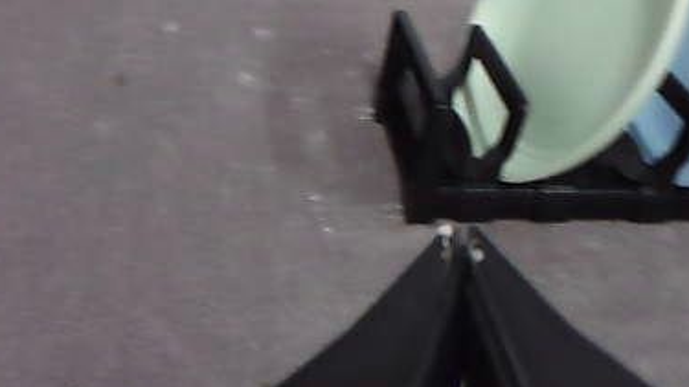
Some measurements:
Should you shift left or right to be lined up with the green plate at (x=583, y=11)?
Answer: right
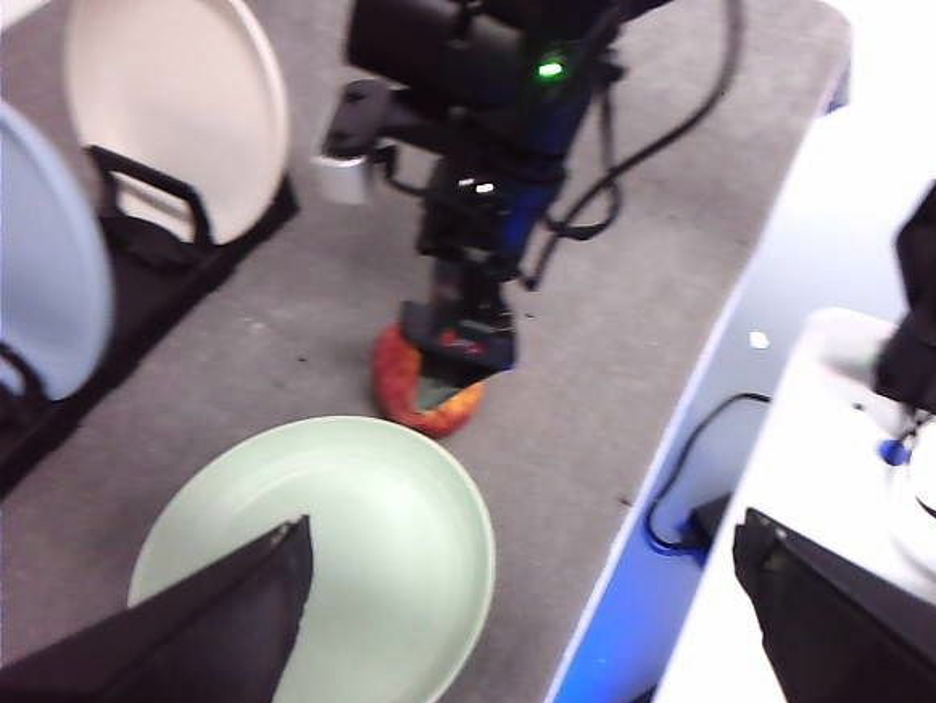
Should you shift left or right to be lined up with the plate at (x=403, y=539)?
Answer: left
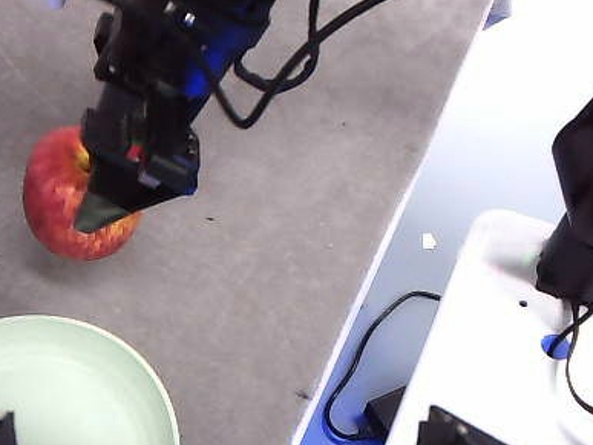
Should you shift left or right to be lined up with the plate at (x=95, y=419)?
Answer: left
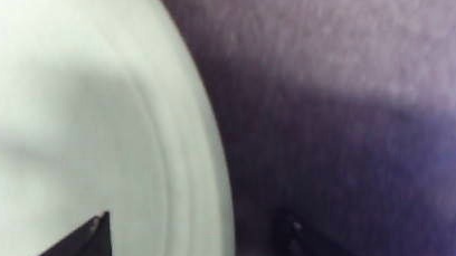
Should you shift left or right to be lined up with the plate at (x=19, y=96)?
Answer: left
